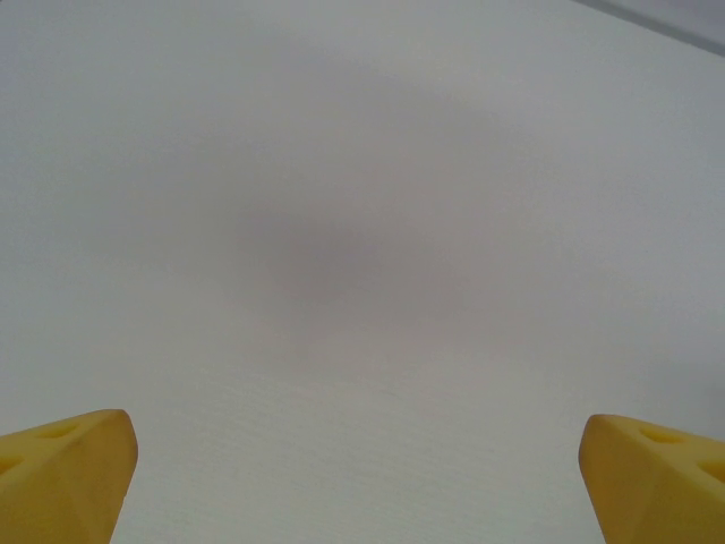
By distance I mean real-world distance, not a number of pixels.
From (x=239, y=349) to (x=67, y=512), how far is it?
16.8 centimetres

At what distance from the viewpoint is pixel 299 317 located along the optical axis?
252 millimetres

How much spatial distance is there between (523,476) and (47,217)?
0.987 feet

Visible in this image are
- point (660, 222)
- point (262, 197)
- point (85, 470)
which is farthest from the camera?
point (660, 222)

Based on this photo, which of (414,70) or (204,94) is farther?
(414,70)

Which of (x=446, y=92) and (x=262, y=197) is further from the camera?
(x=446, y=92)

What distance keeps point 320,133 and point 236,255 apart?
3.98 inches

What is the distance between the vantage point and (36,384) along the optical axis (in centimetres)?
21.8

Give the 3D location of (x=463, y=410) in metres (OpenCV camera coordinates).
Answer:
(0.059, 0.078, 0.249)

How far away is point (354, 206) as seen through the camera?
280mm

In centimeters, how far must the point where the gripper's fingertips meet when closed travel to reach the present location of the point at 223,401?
15.9

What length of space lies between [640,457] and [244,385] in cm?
19.5

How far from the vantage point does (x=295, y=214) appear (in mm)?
272

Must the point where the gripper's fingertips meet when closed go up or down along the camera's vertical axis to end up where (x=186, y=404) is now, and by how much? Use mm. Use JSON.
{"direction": "down", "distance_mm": 33}

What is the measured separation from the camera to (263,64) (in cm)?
30.5

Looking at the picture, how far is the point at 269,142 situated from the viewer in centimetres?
28.5

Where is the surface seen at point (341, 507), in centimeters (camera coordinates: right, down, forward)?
(-0.9, 11.8, 22.3)

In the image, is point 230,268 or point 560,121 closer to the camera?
point 230,268

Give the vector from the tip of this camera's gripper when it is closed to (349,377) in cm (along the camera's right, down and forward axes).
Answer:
(-0.7, 2.4, 15.2)

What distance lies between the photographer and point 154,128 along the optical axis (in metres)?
0.274

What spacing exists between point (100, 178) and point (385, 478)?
0.765 feet

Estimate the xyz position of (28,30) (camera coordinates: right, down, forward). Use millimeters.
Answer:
(-211, -154, 281)

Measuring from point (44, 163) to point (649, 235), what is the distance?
15.49 inches

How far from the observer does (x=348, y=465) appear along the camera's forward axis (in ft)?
0.754

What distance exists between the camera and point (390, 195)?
11.31 inches

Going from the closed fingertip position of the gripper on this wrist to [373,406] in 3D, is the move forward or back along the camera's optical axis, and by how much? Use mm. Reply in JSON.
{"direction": "forward", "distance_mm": 149}

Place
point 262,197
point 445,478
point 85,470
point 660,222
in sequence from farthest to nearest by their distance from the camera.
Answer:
point 660,222 → point 262,197 → point 445,478 → point 85,470
